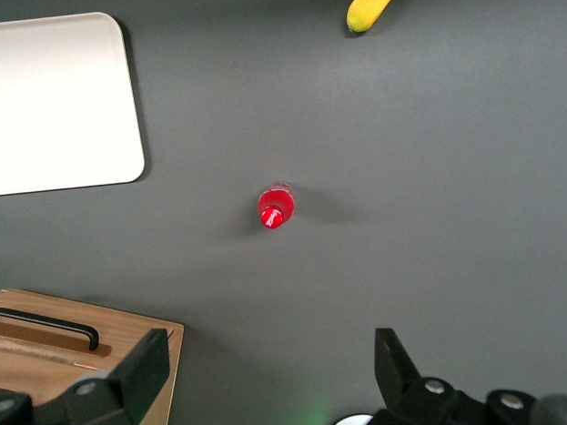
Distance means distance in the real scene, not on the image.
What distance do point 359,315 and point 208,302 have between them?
0.275 m

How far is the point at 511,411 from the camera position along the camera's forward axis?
0.082m

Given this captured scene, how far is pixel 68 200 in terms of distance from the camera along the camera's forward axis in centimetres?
60.8

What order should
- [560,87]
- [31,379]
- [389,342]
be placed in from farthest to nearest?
[560,87] → [31,379] → [389,342]

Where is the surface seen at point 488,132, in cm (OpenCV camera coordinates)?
(34.3, -13.4, 57.8)

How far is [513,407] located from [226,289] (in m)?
0.581

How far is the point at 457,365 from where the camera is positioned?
0.655 meters

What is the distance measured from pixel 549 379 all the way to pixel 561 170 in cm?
40.3

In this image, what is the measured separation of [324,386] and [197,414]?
25.5 centimetres

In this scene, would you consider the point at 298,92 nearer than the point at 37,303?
Yes

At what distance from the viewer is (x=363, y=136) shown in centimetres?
58.2

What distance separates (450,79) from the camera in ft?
1.851

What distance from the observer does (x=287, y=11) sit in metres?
0.550

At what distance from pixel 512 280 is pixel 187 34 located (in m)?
0.704

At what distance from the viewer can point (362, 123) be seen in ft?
1.899

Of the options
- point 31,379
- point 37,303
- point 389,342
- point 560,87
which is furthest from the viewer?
point 37,303

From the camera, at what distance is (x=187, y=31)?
0.557 meters

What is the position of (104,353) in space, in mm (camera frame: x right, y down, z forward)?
(-262, 206, 511)

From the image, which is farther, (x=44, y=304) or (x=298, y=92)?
(x=44, y=304)

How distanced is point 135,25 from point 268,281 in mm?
475

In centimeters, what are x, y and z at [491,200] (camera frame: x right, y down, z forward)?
(36.2, -2.0, 59.8)

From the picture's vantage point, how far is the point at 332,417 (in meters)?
0.678

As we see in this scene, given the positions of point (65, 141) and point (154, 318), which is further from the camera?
point (154, 318)
